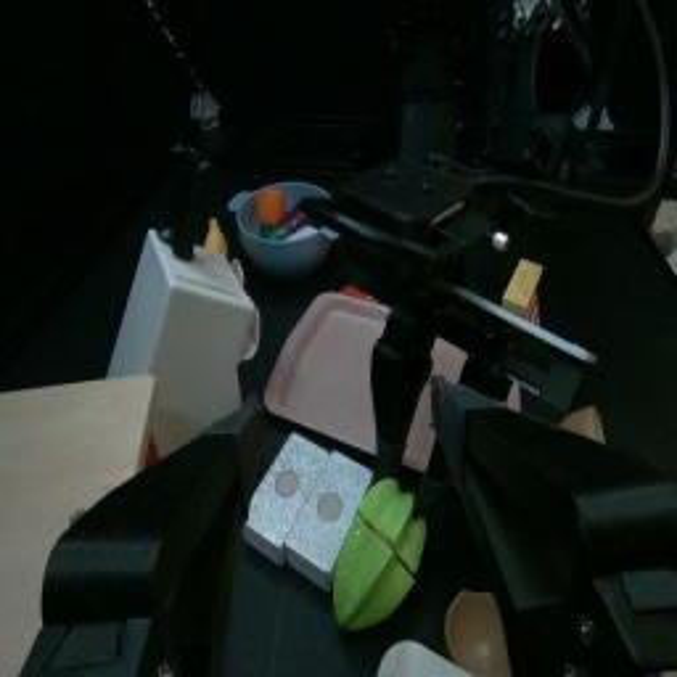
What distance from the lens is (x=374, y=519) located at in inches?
11.16

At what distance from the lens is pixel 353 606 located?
0.278m

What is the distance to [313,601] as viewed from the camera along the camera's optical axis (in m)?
0.315

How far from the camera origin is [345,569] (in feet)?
0.936

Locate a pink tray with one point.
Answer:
(339,360)

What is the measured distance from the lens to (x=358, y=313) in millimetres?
539

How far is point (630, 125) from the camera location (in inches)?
30.46

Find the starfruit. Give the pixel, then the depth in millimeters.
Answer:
(379, 551), 276 millimeters

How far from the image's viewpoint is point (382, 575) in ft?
0.901

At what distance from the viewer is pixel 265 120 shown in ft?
3.100

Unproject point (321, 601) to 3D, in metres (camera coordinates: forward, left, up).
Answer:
(0.315, 0.014, -0.149)

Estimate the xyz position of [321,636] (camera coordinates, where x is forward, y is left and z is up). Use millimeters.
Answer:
(300, 14, -161)
